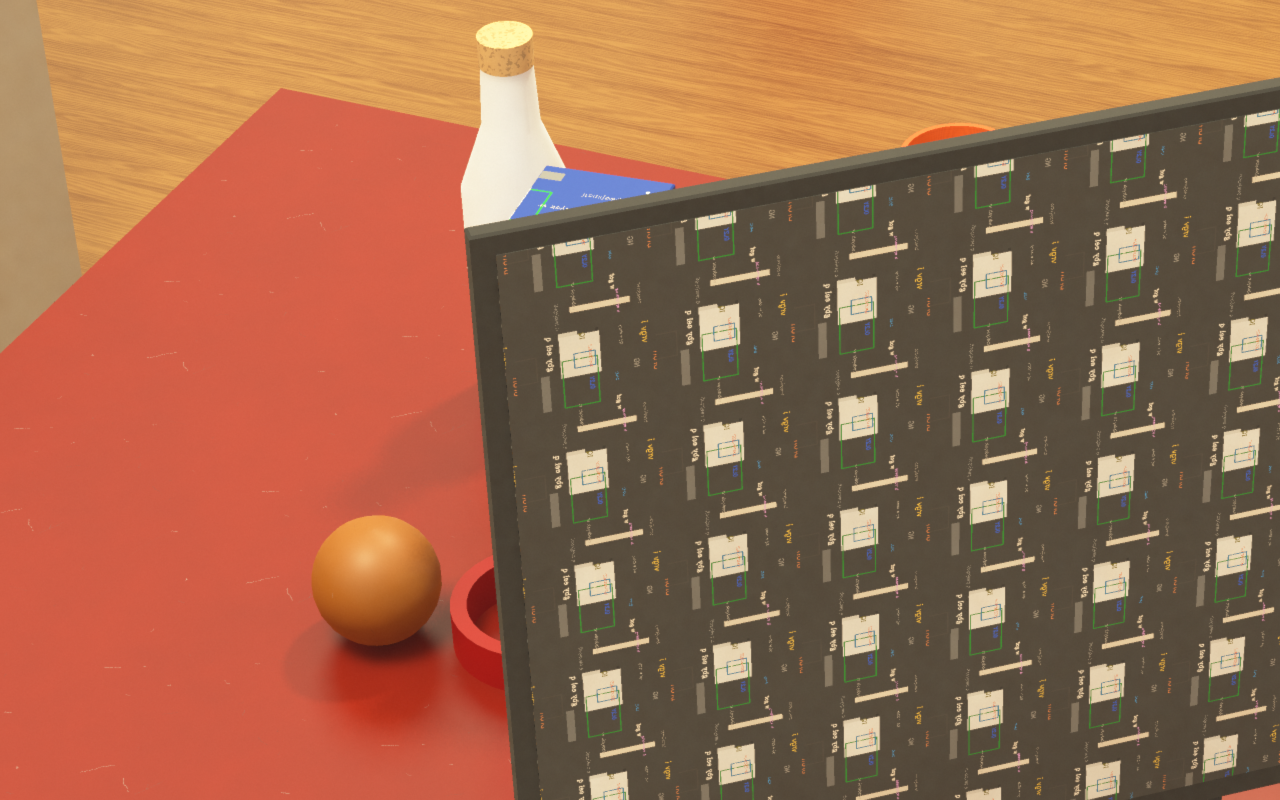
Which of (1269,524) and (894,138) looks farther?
(894,138)

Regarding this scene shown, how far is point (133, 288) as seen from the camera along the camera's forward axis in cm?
206.3

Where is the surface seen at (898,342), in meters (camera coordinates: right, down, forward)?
(0.096, -0.021, 1.278)

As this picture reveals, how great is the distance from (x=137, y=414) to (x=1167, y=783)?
2.412 feet

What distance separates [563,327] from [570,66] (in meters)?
2.832

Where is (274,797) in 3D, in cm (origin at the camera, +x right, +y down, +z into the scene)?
(-17.8, 19.4, 168.3)

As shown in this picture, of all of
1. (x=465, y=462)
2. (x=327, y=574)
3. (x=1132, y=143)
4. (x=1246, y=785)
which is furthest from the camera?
(x=465, y=462)

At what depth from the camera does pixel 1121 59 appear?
3996 millimetres

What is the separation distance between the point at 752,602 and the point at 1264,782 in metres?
0.271

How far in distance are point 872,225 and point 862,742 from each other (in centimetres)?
24.4

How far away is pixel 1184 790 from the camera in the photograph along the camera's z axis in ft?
4.758

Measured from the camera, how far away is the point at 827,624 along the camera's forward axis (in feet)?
4.412

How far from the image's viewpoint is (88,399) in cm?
197.0

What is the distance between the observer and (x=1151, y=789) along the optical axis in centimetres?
144.4

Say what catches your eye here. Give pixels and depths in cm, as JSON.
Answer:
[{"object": "ball", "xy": [376, 580], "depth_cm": 173.3}]

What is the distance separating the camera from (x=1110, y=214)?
4.172ft

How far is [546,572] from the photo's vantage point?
129.3cm

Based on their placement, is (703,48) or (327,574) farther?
(703,48)
